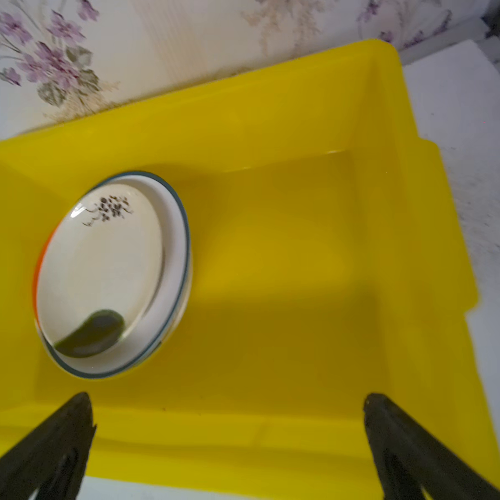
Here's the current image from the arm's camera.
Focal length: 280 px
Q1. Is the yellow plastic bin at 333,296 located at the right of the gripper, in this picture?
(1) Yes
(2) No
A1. 1

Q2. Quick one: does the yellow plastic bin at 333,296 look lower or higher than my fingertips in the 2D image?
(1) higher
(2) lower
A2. 1

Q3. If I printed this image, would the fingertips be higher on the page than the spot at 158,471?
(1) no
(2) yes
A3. 2

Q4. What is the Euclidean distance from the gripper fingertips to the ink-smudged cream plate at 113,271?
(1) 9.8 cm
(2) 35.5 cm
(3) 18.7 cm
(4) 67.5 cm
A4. 3

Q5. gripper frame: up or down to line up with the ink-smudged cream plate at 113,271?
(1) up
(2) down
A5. 2

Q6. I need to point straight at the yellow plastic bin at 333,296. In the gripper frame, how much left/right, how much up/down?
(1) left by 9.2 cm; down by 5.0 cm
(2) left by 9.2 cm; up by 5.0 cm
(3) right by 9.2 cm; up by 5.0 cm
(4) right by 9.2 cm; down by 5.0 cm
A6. 4

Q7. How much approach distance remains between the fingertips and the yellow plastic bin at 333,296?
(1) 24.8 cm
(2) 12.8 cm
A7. 2

